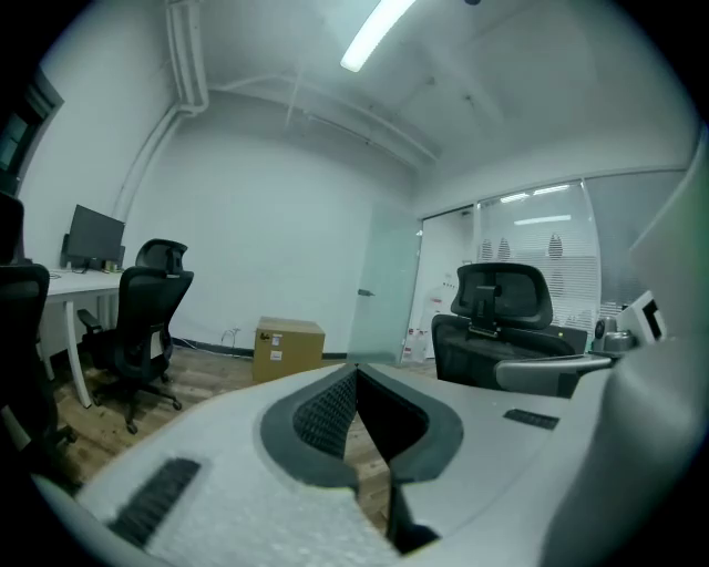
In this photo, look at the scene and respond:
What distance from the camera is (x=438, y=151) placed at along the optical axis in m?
2.25

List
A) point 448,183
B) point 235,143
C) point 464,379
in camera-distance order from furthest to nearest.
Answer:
point 448,183, point 235,143, point 464,379

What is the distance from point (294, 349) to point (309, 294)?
2.388ft

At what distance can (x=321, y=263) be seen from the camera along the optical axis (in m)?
2.08

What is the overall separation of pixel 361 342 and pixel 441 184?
8.851ft

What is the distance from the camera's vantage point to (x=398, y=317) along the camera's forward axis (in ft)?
8.05

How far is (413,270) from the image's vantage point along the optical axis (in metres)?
2.52

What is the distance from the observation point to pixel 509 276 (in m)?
0.37

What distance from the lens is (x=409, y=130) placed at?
2.03 metres

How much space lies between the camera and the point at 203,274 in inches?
57.89

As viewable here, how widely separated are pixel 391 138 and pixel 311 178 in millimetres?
1508

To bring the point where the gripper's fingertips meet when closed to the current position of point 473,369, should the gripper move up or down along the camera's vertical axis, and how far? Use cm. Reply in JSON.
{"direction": "down", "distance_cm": 24.8}

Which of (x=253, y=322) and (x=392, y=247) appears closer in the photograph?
(x=253, y=322)

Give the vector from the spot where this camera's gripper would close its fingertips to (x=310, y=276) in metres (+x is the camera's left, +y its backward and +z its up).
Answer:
(0.554, -1.920, 0.116)

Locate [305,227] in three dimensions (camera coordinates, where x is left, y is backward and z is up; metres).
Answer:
(0.614, -1.970, 0.668)

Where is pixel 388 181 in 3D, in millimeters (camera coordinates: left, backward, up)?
(-553, -2496, 1663)

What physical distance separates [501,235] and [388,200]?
5.508 ft

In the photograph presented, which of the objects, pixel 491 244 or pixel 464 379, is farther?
pixel 491 244

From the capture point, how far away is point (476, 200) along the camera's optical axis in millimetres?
1700

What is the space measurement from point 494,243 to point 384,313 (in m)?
1.68

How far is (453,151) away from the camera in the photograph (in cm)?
201.8

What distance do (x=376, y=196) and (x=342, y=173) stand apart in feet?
1.99

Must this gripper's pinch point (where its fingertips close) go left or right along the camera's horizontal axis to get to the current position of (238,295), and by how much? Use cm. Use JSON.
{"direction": "left", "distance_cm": 132.6}

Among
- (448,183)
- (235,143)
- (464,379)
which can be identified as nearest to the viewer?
(464,379)

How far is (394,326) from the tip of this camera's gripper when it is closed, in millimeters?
2485

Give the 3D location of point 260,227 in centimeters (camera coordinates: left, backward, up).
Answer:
(108.7, -174.1, 62.5)

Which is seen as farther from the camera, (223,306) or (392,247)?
(392,247)
